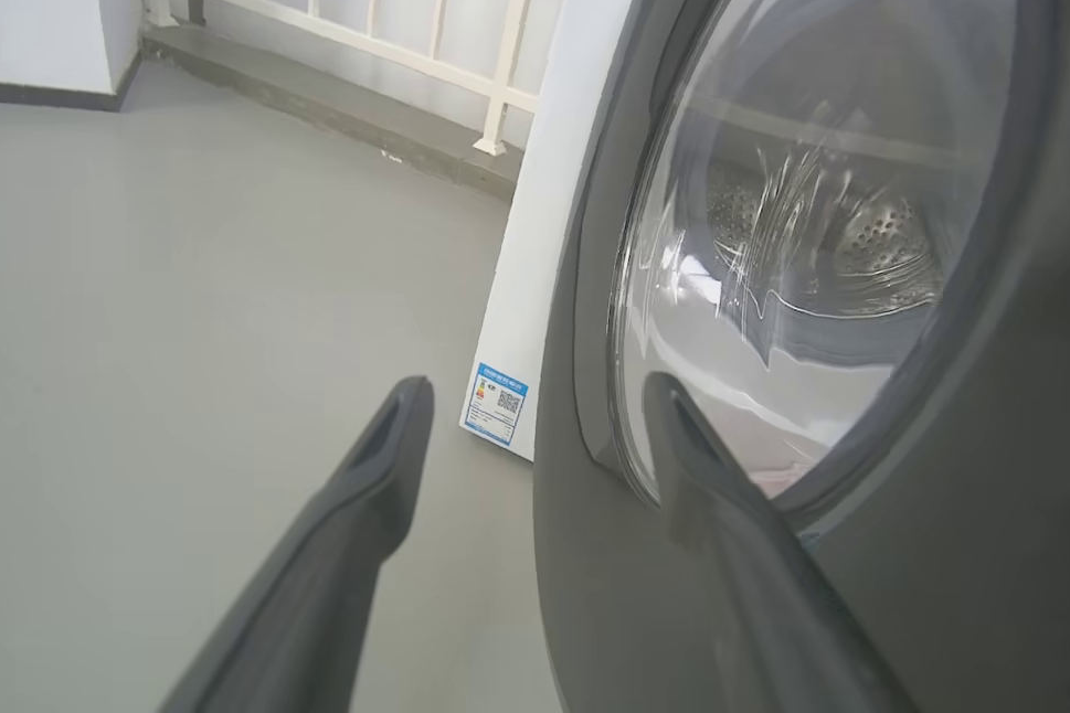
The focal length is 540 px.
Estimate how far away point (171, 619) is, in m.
0.484
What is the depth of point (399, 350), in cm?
84.5
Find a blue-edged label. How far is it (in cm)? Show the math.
Position in the image: (496, 403)
Opposite edges: (468, 397), (520, 413)
Size in pixels = √((520 − 468)² + (413 − 397)²) = 54 px
True size ≈ 7.2 cm
Depth = focal length × true size / size in pixels = 540 × 7.2 / 54 = 72.0 cm
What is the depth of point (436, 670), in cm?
50.1
